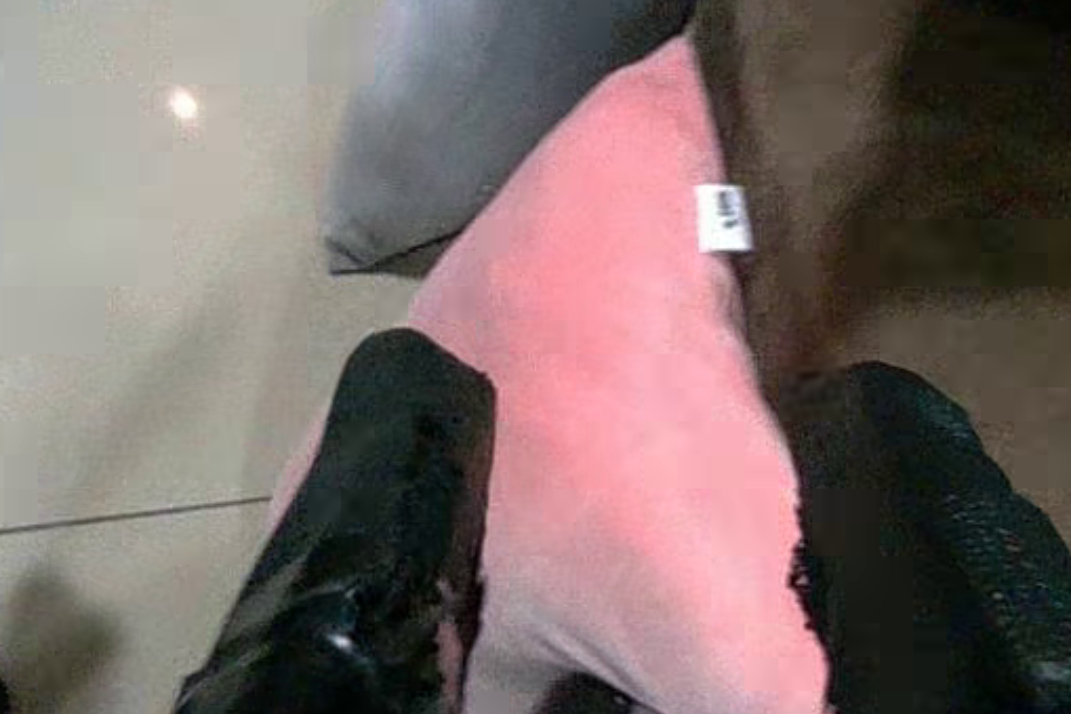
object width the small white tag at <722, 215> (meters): 0.018
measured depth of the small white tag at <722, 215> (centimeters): 29.8
